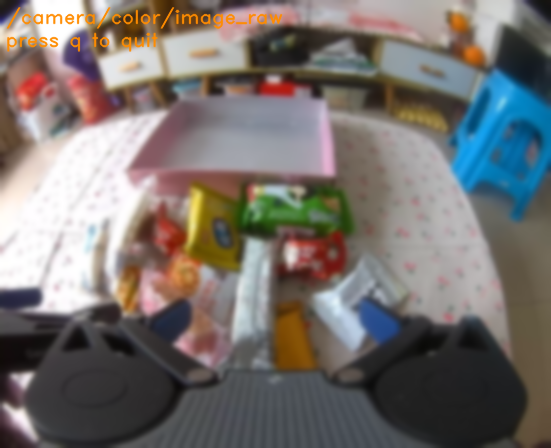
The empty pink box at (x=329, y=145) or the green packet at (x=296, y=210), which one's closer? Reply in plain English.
For the green packet at (x=296, y=210) versus the empty pink box at (x=329, y=145), closer to the camera is the green packet.

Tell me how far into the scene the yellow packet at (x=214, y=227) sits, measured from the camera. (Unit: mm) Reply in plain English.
The depth of the yellow packet at (x=214, y=227) is 240 millimeters.

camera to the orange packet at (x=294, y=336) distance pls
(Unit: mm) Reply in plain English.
The z-distance from the camera to the orange packet at (x=294, y=336) is 205 millimeters.

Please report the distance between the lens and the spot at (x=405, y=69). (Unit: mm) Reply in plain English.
The distance from the camera to the spot at (x=405, y=69) is 803 millimeters.

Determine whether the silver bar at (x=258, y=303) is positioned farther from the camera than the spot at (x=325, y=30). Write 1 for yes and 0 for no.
0

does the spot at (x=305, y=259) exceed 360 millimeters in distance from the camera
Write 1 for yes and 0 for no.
0

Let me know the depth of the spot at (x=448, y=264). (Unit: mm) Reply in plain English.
Seen from the camera, the spot at (x=448, y=264) lies at a depth of 247 millimeters.

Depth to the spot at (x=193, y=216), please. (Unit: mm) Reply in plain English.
The distance from the camera to the spot at (x=193, y=216) is 239 millimeters.

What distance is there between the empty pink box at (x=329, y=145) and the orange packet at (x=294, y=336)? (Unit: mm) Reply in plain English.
The 3D distance between the empty pink box at (x=329, y=145) and the orange packet at (x=294, y=336) comes to 231 millimeters.

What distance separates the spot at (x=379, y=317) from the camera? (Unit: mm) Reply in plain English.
Looking through the camera, the spot at (x=379, y=317) is about 106 millimeters away.

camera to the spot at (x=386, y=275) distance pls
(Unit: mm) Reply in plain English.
By my estimate, the spot at (x=386, y=275) is 239 millimeters from the camera.

